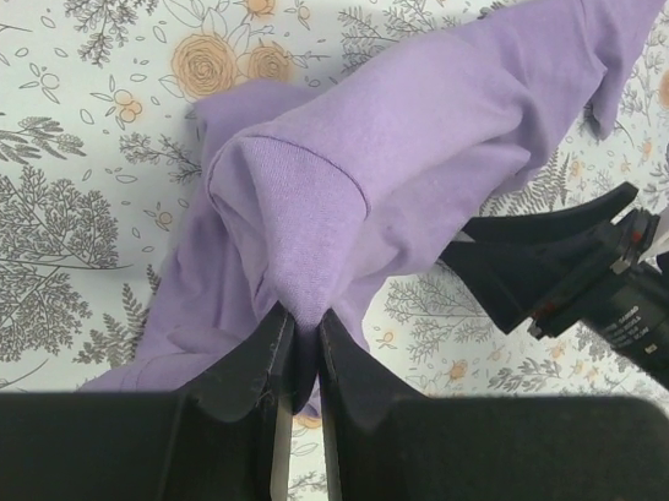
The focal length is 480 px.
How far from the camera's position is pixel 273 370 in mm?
91

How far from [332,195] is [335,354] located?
3.34 inches

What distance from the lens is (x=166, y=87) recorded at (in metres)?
0.27

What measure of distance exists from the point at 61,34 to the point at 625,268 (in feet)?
1.10

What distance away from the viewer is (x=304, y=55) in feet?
1.03

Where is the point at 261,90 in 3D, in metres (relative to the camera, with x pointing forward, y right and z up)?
(0.288, -0.044, 0.097)

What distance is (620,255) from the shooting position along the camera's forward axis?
0.28m

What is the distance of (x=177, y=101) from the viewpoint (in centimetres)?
27.9

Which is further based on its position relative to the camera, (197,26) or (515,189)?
(515,189)

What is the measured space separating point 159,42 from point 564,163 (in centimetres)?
37.0

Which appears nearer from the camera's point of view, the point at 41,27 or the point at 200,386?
the point at 200,386

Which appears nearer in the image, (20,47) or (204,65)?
(20,47)

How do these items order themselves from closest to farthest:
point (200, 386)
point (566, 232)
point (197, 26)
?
point (200, 386) → point (197, 26) → point (566, 232)

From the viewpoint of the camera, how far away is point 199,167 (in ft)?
0.96

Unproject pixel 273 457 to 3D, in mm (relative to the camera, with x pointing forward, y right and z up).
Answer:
(94, -12, -41)

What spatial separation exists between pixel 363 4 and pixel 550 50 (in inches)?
5.98

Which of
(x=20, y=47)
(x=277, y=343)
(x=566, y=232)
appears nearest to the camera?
(x=277, y=343)

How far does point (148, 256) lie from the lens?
0.28m

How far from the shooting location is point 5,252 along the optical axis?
247mm

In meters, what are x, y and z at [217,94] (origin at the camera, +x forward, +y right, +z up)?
(0.280, -0.069, 0.092)

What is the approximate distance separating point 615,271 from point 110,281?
0.29 meters

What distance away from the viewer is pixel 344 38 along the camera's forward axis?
32.6 cm

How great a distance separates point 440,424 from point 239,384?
56 millimetres
